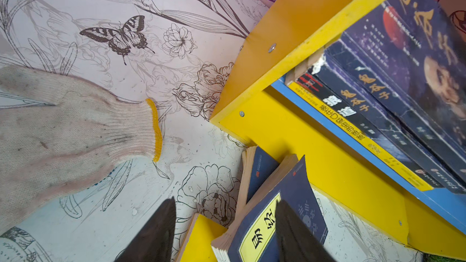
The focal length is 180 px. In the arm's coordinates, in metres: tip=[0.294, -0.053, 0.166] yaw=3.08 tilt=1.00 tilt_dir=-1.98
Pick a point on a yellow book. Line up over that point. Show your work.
Yellow book: pixel (195, 258)
Where the gripper would land: (164, 204)
Gap right in the picture ≈ 0.036 m
Gap up in the picture ≈ -0.049 m
Picture right, in the arm's axes = (cos(yaw), sin(yaw)) = (cos(3.08), sin(3.08)) = (-0.998, 0.062)
Picture up, in the arm's axes = (-sin(yaw), cos(yaw)) = (-0.062, -0.998)
Move = gap right × picture right + gap up × picture up = 0.036 × (-0.998, 0.062) + (-0.049) × (-0.062, -0.998) = (-0.033, 0.051) m
Target = tip + move = (0.294, -0.053) + (-0.033, 0.051) = (0.261, -0.002) m
Distance to move = √((-0.033)² + 0.051²) = 0.061 m
Lined up to begin with (within 0.02 m)? 0.061 ≥ 0.02, so no
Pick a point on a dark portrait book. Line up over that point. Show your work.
Dark portrait book: pixel (409, 59)
Where the gripper would land: (164, 204)
Gap right in the picture ≈ 0.148 m
Gap up in the picture ≈ 0.106 m
Picture right, in the arm's axes = (cos(yaw), sin(yaw)) = (cos(3.08), sin(3.08)) = (-0.998, 0.062)
Picture up, in the arm's axes = (-sin(yaw), cos(yaw)) = (-0.062, -0.998)
Move = gap right × picture right + gap up × picture up = 0.148 × (-0.998, 0.062) + 0.106 × (-0.062, -0.998) = (-0.154, -0.097) m
Target = tip + move = (0.294, -0.053) + (-0.154, -0.097) = (0.140, -0.150) m
Distance to move = √((-0.154)² + (-0.097)²) = 0.182 m
Lined up to begin with (within 0.02 m)? 0.182 ≥ 0.02, so no
